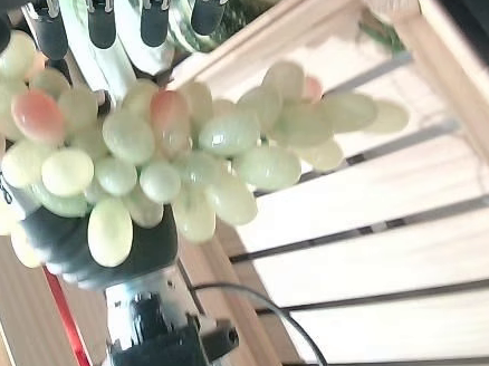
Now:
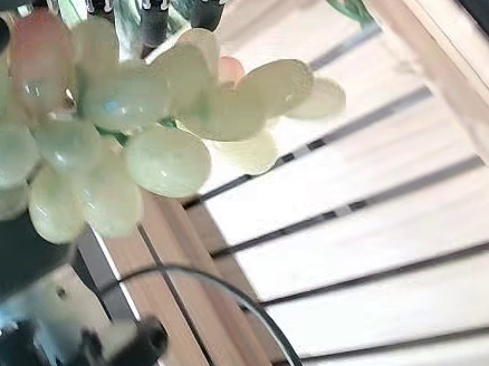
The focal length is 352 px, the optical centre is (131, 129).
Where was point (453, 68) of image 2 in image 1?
[477, 110]
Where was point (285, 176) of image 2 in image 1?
[304, 193]
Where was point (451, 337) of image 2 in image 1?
[462, 361]
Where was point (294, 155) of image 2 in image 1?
[320, 173]
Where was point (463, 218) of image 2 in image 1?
[483, 249]
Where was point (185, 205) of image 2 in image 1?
hidden
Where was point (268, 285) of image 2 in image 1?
[286, 293]
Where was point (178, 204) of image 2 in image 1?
hidden
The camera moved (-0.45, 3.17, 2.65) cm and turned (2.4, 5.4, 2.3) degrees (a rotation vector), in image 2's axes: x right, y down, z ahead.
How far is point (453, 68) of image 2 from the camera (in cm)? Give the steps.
In image 1: (477, 110)
Lens distortion: small
Corrected for the turn = (477, 110) rotated by (-2.4, -5.4, -2.3) degrees = (416, 114)
Parallax in y = 114 - 68 = 46 px
Pixels from centre = 114 - 129 = -15 px
Depth = (focal length × move down - pixels from centre × move ahead) / parallax = (352 × 3.17 - (-15) × 2.65) / 46 = (1115.84 - (-39.75)) / 46 = 1155.59 / 46 = 25.1 cm
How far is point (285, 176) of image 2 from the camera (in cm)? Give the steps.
In image 1: (304, 193)
Lens distortion: small
Corrected for the turn = (304, 193) rotated by (-2.4, -5.4, -2.3) degrees = (268, 199)
Parallax in y = 199 - 176 = 23 px
Pixels from centre = 199 - 129 = 70 px
Depth = (focal length × move down - pixels from centre × move ahead) / parallax = (352 × 3.17 - 70 × 2.65) / 23 = (1115.84 - 185.5) / 23 = 930.34 / 23 = 40.4 cm
